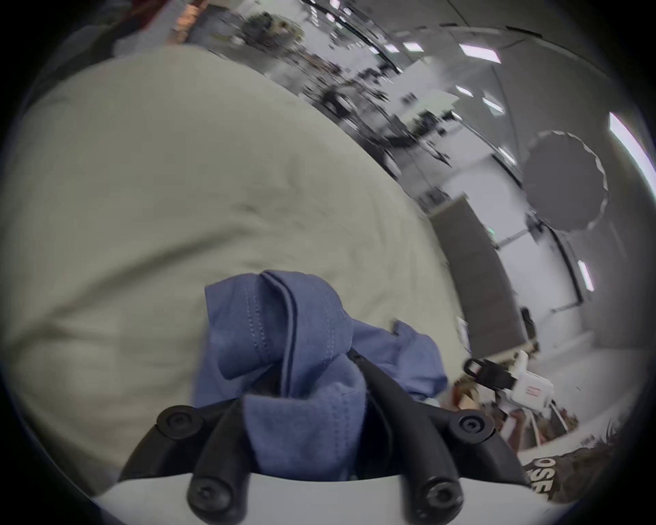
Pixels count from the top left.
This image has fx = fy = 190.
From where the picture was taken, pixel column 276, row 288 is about 102 mm away.
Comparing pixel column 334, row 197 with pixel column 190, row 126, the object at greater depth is pixel column 334, row 197.
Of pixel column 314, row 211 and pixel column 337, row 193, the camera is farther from pixel column 337, row 193.
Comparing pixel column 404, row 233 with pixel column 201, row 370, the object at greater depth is pixel column 404, row 233.
